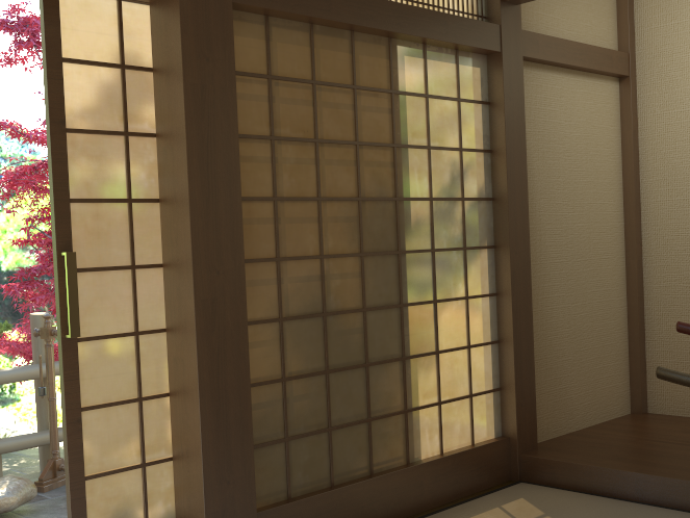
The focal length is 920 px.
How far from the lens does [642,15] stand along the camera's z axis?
5825mm

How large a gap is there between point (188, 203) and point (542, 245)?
8.16 feet

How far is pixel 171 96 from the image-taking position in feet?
11.2

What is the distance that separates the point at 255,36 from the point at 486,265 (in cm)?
182

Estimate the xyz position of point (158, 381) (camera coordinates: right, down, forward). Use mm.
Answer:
(-714, 469, 3493)

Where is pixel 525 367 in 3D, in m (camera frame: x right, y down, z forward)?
(0.94, 0.57, 4.93)

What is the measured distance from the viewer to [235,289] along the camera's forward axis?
3518 millimetres

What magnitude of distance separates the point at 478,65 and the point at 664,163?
5.29 feet

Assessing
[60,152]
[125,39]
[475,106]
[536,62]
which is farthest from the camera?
[536,62]

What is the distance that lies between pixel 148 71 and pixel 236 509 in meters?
1.71

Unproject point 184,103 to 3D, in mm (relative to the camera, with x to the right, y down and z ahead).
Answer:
(-588, -571, 3365)

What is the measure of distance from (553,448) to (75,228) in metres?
2.93

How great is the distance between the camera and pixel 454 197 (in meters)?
4.67

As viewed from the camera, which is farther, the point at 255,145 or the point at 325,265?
the point at 325,265

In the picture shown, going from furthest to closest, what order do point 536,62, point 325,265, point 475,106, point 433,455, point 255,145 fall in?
point 536,62 → point 475,106 → point 433,455 → point 325,265 → point 255,145

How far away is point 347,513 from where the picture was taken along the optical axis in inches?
157

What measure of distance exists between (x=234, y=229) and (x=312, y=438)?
1.01 m

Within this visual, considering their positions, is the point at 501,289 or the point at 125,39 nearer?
the point at 125,39

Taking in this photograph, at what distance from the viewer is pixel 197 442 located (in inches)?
134

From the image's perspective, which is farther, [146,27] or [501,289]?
[501,289]

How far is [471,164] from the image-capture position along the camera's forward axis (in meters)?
4.78

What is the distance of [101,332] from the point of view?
332 centimetres

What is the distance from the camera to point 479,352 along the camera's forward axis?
15.7ft
